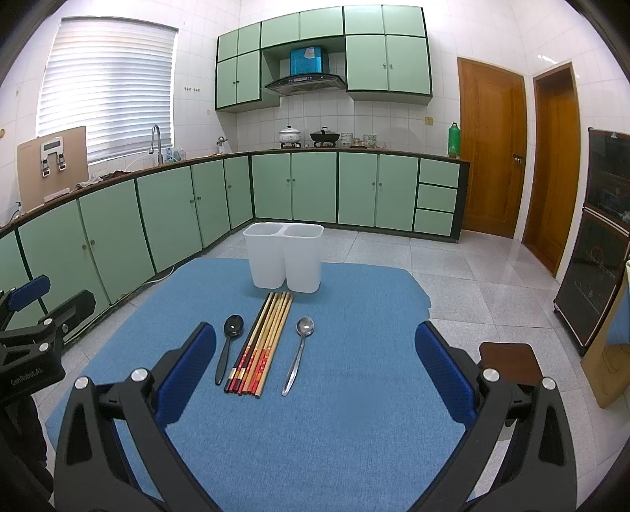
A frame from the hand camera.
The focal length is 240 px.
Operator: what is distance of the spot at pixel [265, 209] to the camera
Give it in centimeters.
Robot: approx. 247.7 cm
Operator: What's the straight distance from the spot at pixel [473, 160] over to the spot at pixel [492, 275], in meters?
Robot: approx. 1.336 m
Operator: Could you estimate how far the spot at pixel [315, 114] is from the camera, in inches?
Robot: approx. 92.6 in
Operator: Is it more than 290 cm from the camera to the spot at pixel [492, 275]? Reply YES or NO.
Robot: NO
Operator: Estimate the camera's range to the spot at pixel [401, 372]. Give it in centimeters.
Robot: approx. 29.3 cm
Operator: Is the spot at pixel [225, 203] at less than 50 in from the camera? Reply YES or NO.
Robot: NO
